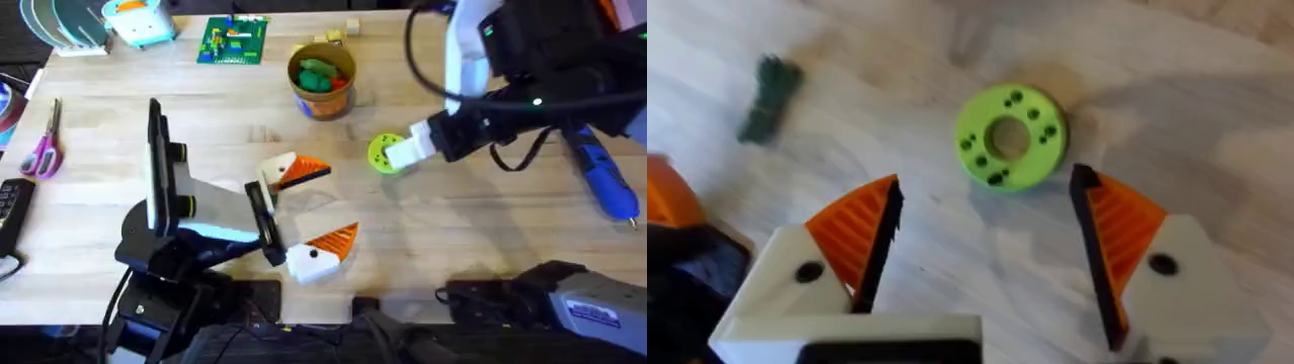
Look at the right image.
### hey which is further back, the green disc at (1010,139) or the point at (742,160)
The point at (742,160).

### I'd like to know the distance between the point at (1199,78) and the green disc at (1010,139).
0.146 metres.

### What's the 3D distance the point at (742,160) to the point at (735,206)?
0.054 metres.

